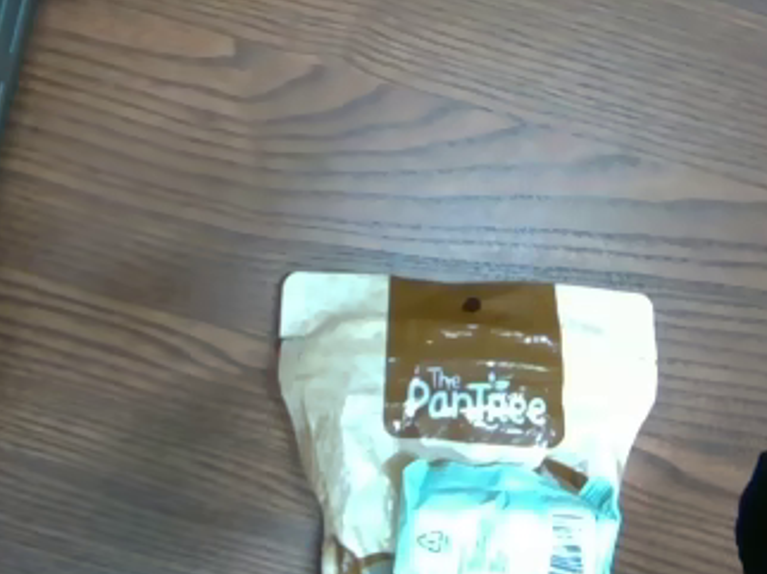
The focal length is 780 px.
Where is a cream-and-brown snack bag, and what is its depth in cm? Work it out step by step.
Position in the image: (472, 382)
Edges: (302, 456), (623, 469)
Size in pixels = sqrt((623 - 302)^2 + (469 - 456)^2) = 321 px
Real size ≈ 12.6 cm
Distance = focal length * real size / size in pixels = 780 * 12.6 / 321 = 30.6 cm
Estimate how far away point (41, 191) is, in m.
0.33
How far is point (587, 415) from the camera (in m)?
0.30
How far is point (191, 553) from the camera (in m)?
0.32
